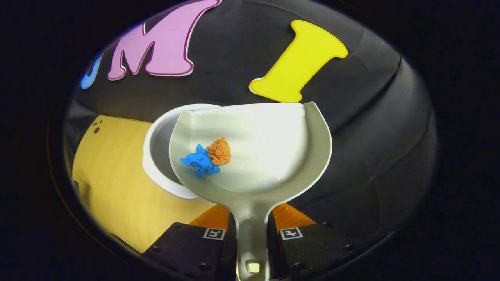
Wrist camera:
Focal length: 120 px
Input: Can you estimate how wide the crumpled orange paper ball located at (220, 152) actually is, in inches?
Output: 1.2 in
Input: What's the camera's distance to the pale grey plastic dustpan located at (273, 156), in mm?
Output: 155 mm
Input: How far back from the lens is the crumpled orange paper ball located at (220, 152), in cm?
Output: 15.9 cm
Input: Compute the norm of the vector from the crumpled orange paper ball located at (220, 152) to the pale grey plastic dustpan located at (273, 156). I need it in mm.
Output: 69 mm
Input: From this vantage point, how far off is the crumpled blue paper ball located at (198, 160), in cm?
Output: 15.1 cm
